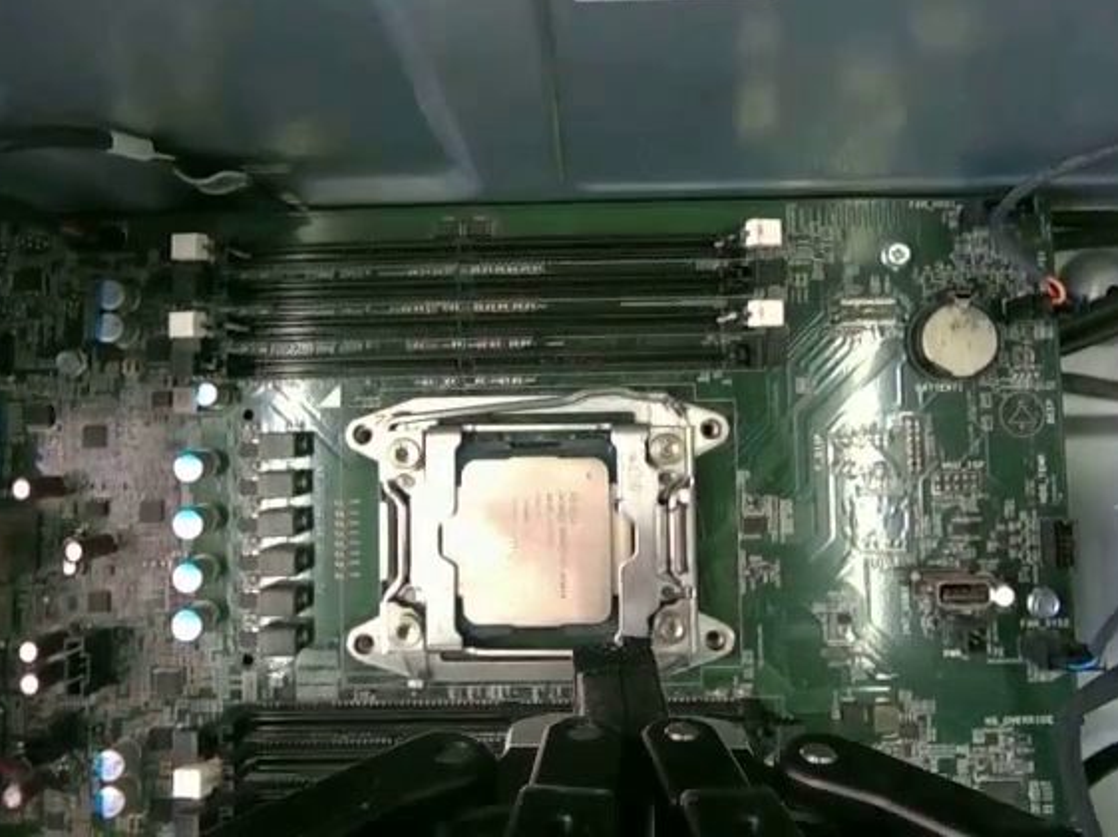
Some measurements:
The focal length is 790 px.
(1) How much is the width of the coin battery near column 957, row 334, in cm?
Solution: Around 2.3 centimeters across.
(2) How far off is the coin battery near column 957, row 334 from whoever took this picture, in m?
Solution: Depth: 0.208 meters.
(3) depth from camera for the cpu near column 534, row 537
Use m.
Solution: About 0.204 meters.
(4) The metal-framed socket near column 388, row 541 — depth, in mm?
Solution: Its depth is about 208 millimeters.
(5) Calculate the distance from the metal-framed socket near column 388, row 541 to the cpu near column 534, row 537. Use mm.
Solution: approx 39 millimeters
